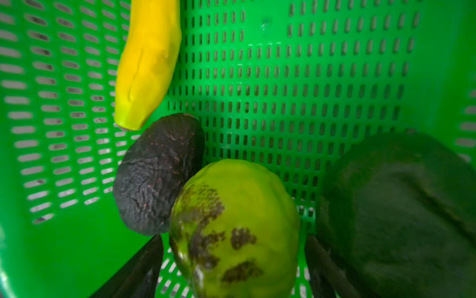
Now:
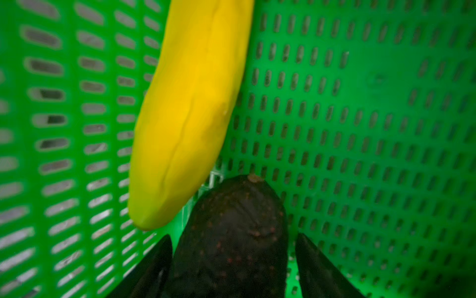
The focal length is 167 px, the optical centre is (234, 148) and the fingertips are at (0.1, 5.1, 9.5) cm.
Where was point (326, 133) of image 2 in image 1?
[241, 68]
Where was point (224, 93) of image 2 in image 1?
[163, 44]
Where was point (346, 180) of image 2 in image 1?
[260, 101]
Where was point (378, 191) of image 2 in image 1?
[282, 105]
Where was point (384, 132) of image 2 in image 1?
[276, 60]
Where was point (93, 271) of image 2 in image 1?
[101, 178]
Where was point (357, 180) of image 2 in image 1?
[266, 100]
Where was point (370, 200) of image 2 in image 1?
[278, 113]
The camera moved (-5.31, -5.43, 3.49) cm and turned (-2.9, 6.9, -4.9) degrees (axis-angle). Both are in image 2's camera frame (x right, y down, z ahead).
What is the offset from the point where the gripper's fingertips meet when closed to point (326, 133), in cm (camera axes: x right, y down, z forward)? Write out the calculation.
Same point in image 1: (241, 68)
Lens distortion: small
Corrected for the turn = (241, 68) rotated by (2.9, -6.9, 4.9) degrees = (228, 57)
Parallax in x = 228 - 326 = -98 px
Pixels from centre = 228 - 234 = -6 px
Depth = (focal length * move right - pixels from centre * move ahead) / parallax = (167 * (-5.31) - (-6) * 3.49) / (-98) = (-886.77 - (-20.94)) / (-98) = -865.83 / (-98) = 8.8 cm
Right of the camera = (x - centre x) * depth / focal length = (326 - 234) * 8.8 / 167 = 4.8 cm
Down from the camera = (y - centre y) * depth / focal length = (133 - 148) * 8.8 / 167 = -0.8 cm
Offset = (right, down, depth) - fingertips = (4.8, -0.8, 8.8) - (0.1, 5.1, 9.5) = (4.7, -5.9, -0.7) cm
Between the fingers? no
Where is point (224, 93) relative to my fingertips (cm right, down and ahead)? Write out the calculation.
Same point in image 1: (163, 44)
Lens distortion: small
Corrected for the turn = (163, 44) rotated by (2.9, -6.9, 4.9) degrees = (145, 18)
Parallax in x = 145 - 224 = -79 px
Pixels from centre = 145 - 234 = -89 px
Depth = (focal length * move right - pixels from centre * move ahead) / parallax = (167 * (-5.31) - (-89) * 3.49) / (-79) = (-886.77 - (-310.61)) / (-79) = -576.16 / (-79) = 7.3 cm
Right of the camera ≈ -0.4 cm
Down from the camera ≈ -2.2 cm
Offset = (right, down, depth) - fingertips = (-0.4, -2.2, 7.3) - (0.1, 5.1, 9.5) = (-0.5, -7.3, -2.2) cm
Between the fingers? no
